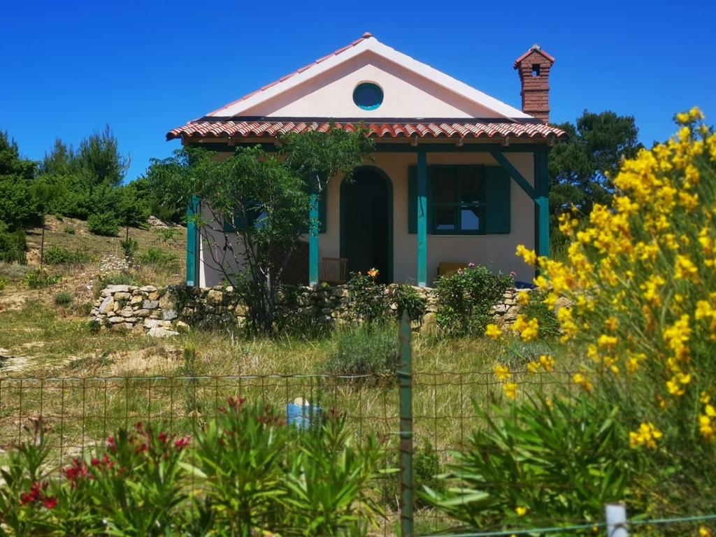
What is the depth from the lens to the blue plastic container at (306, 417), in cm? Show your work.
Edge pixels: (286, 413), (321, 413)
True size parallel to the image plane ≈ 26.6 cm
Size in pixels = 321 − 286 = 35 px
Focal length ≈ 700 px
Distance = focal length × true size / size in pixels = 700 × 26.6 / 35 = 532.0 cm
